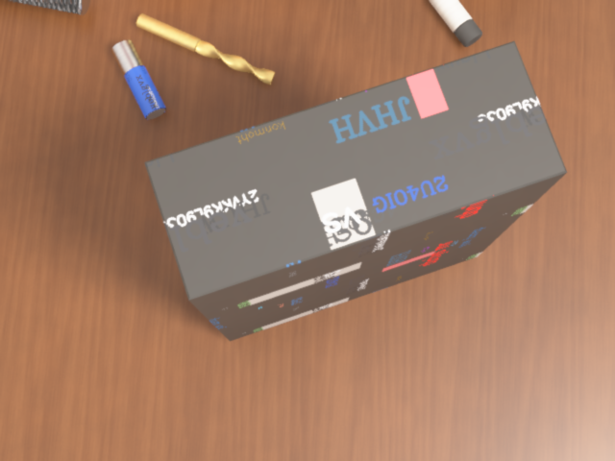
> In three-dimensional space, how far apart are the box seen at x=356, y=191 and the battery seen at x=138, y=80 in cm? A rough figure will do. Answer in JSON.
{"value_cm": 26}
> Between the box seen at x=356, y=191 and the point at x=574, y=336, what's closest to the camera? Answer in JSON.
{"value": "box seen at x=356, y=191"}
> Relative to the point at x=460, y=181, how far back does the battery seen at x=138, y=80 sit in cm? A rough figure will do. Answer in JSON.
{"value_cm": 22}
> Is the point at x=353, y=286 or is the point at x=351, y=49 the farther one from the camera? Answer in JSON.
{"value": "point at x=351, y=49"}
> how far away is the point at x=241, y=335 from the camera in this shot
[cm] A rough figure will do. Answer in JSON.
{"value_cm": 59}
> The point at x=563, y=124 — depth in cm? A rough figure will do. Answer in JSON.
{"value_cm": 63}
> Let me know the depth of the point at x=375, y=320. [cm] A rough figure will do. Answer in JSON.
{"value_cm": 60}
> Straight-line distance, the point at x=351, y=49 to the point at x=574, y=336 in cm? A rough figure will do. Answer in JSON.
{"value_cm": 23}
